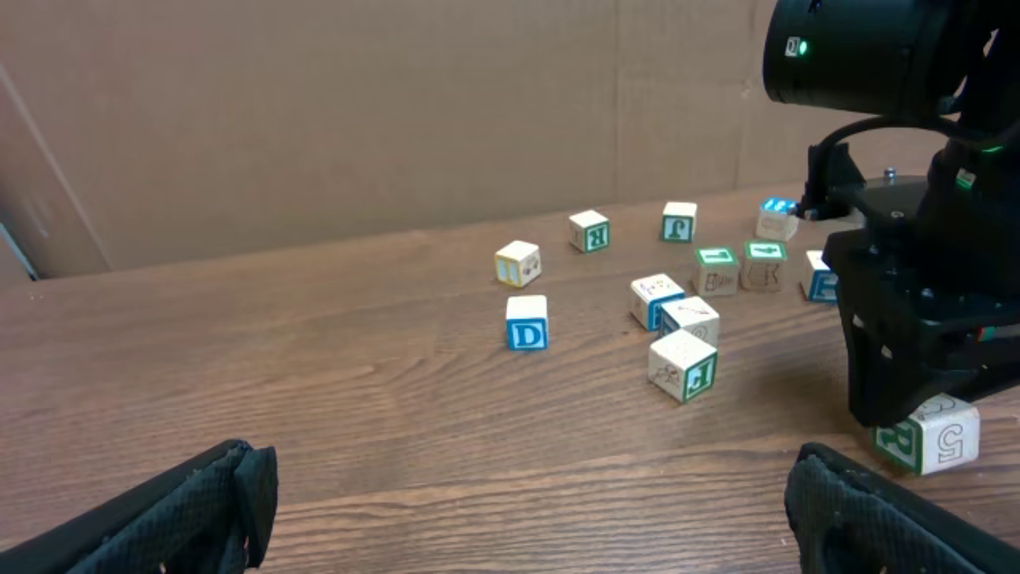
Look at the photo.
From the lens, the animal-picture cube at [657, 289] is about 395 millimeters away.
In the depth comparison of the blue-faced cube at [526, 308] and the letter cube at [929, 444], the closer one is the letter cube.
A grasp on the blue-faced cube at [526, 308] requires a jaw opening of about 29 millimeters.
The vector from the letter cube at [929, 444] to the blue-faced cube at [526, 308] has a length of 243 millimeters.
